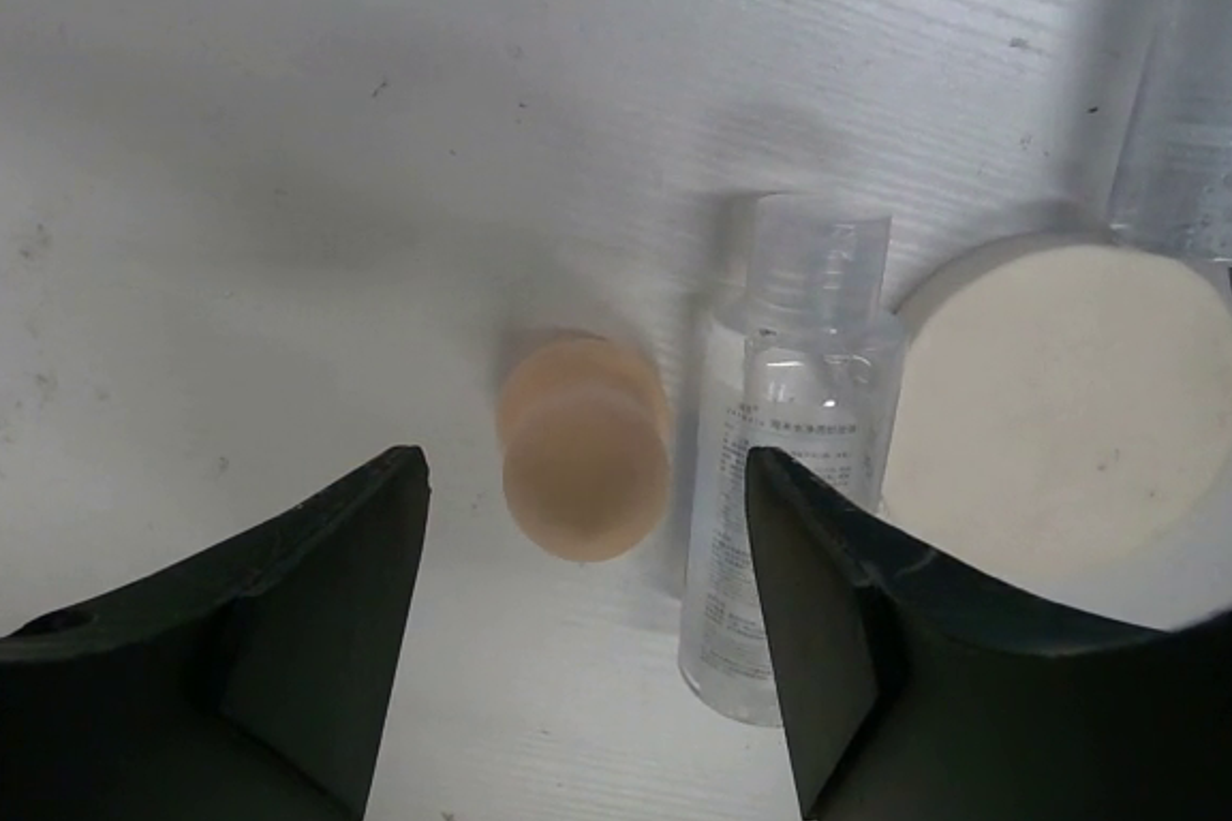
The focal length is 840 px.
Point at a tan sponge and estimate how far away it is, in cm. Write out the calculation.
Location: (584, 473)
Edges: (502, 448), (671, 443)
Apparent size = sqrt((671 - 502)**2 + (448 - 443)**2) = 169 px
Actual size ~ 3.4 cm
Depth = focal length * actual size / apparent size = 840 * 3.4 / 169 = 16.9 cm
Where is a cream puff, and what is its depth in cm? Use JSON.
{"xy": [1066, 398], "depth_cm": 20.1}
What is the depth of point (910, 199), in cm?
18.4
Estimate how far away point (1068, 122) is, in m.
0.179
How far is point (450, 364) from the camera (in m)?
0.197
